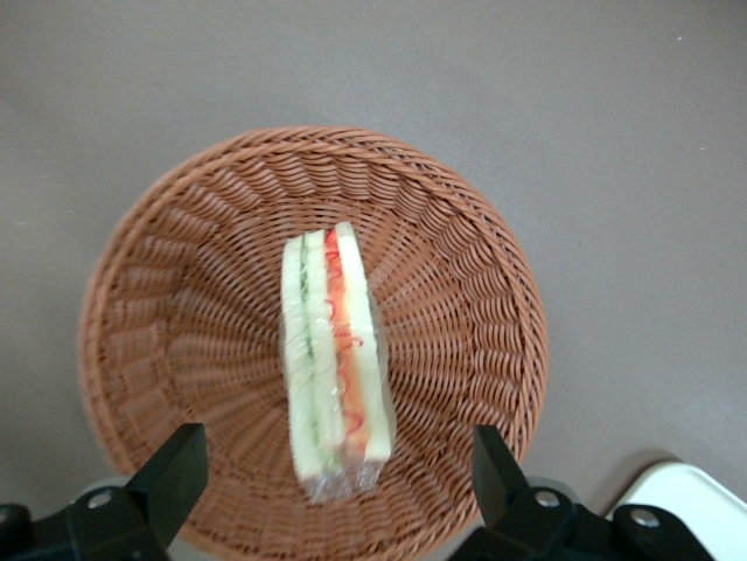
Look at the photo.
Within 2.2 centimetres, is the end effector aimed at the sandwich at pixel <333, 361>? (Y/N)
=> Y.
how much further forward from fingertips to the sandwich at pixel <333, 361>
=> 75 millimetres.
